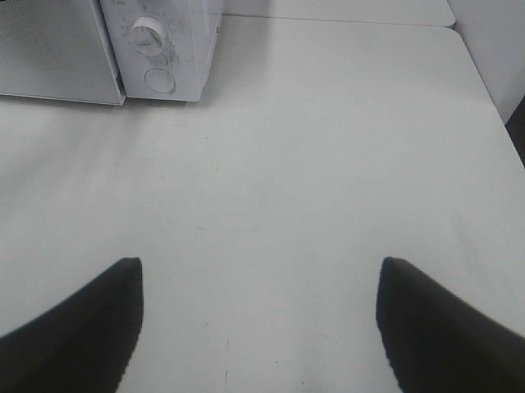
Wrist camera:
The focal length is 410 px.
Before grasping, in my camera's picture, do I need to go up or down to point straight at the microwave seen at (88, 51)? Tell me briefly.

It's up.

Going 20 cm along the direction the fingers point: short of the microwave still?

Yes

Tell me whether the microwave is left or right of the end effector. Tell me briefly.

Should be left.

